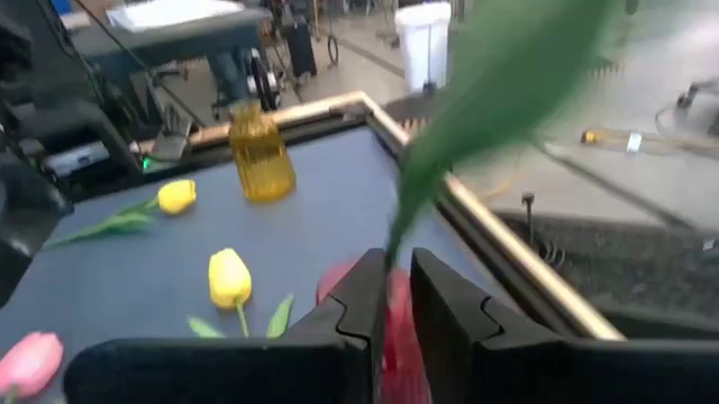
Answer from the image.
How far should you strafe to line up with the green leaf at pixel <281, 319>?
7.7 cm to the left.

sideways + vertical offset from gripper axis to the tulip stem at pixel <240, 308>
11.4 cm to the left and 13.2 cm down.

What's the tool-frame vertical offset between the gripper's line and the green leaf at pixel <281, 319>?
13.2 cm down.

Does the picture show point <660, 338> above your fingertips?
No.

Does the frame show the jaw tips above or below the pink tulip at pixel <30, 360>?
Above.

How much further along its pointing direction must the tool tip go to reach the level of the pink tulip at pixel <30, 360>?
10.8 cm.

